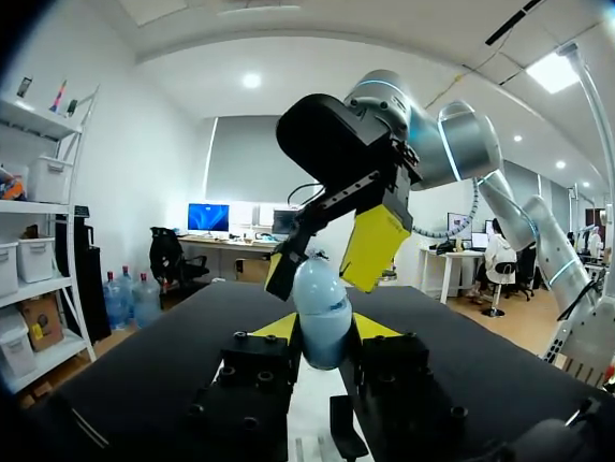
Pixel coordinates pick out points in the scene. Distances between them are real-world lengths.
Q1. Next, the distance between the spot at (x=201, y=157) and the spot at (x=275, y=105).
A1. 1.27m

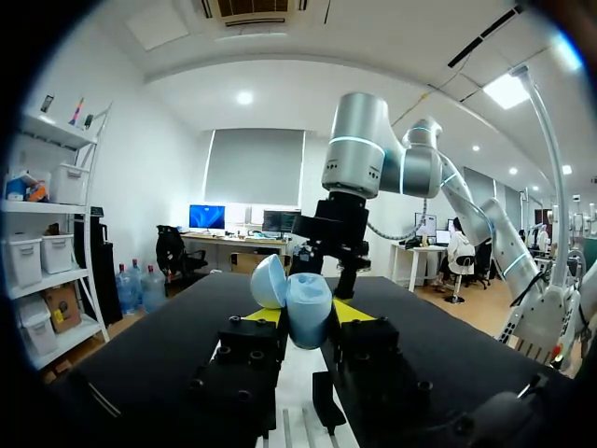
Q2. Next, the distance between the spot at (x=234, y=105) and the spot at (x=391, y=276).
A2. 3.28m

